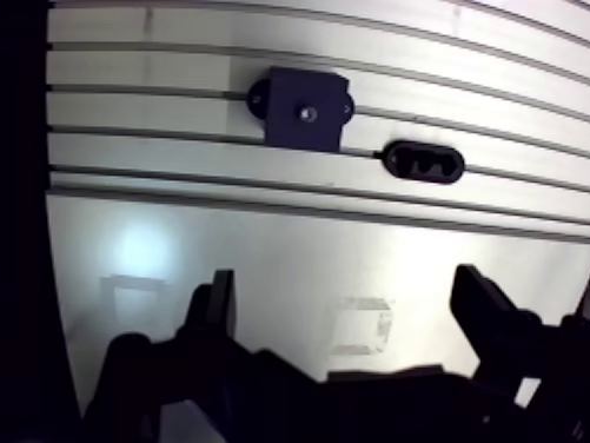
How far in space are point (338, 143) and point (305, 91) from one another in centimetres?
6.1

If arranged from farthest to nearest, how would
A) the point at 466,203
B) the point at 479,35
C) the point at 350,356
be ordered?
the point at 350,356
the point at 466,203
the point at 479,35

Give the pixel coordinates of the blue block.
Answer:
(307,110)

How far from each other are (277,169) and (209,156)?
0.080m

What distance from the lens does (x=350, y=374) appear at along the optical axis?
25.24 inches

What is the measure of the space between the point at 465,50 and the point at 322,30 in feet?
0.564

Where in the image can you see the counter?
(239,259)

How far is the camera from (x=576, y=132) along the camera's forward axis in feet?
1.729

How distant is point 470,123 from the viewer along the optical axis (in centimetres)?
51.3

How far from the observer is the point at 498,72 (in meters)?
0.490

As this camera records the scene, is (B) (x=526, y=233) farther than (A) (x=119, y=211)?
Yes

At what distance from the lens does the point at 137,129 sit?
491mm

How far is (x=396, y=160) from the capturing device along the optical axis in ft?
1.691

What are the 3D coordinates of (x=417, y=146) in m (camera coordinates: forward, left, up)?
(0.513, -0.144, 0.087)

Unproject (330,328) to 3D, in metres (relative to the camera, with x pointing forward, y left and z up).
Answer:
(0.606, -0.049, -0.145)

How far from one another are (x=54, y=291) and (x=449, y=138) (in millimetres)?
552

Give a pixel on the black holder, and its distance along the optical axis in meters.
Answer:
[424,160], 0.500 meters

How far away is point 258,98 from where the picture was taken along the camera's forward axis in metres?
0.475

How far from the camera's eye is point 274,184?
0.531 meters

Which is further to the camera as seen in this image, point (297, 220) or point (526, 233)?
point (526, 233)
